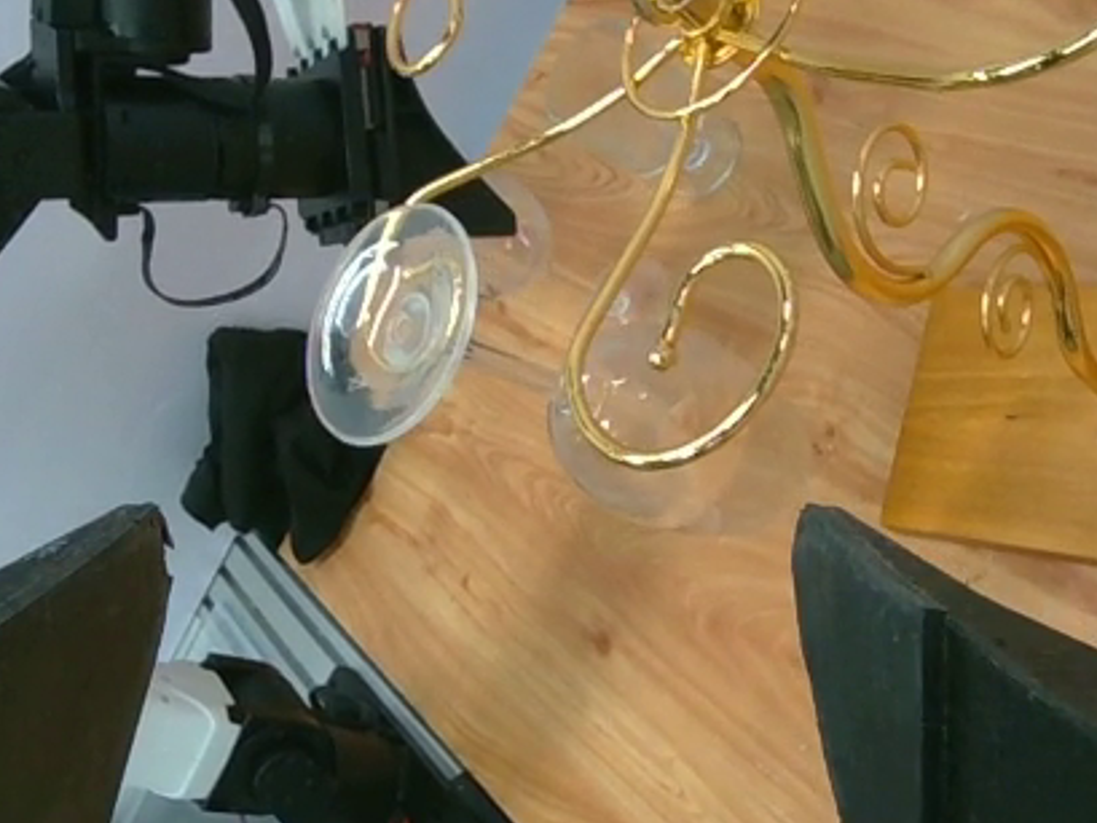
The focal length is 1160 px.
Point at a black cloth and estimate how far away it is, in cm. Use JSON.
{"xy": [277, 483], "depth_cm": 88.2}
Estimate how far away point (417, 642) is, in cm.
77.0
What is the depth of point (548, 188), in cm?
84.0
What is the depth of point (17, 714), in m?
0.105
